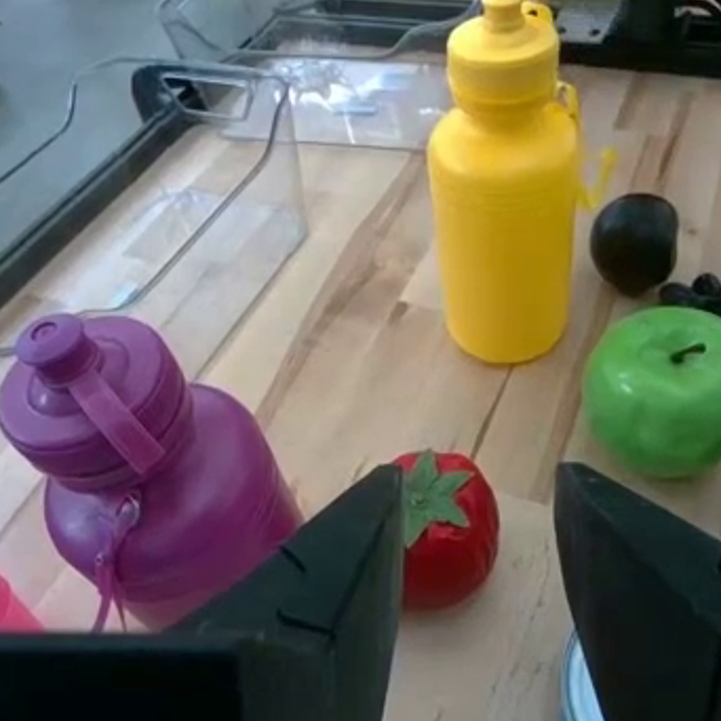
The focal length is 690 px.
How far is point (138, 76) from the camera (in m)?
0.623
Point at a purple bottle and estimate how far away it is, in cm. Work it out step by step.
Pixel: (169, 500)
Edges: (46, 500), (241, 406)
Apparent size = sqrt((241 - 46)**2 + (500 - 406)**2) = 216 px
True size ~ 6.5 cm
Depth = focal length * true size / apparent size = 690 * 6.5 / 216 = 20.8 cm
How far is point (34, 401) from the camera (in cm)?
17.3
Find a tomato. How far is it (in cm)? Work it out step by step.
Pixel: (445, 490)
Edges: (444, 455), (453, 604)
Apparent size = sqrt((453 - 444)**2 + (604 - 455)**2) = 149 px
True size ~ 6.2 cm
Depth = focal length * true size / apparent size = 690 * 6.2 / 149 = 28.7 cm
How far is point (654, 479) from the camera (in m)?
0.345
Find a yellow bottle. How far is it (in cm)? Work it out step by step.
Pixel: (507, 190)
Edges: (431, 178), (576, 171)
Apparent size = sqrt((576 - 431)**2 + (178 - 171)**2) = 145 px
True size ~ 6.8 cm
Depth = focal length * true size / apparent size = 690 * 6.8 / 145 = 32.4 cm
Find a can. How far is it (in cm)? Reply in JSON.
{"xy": [580, 711], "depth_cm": 26.3}
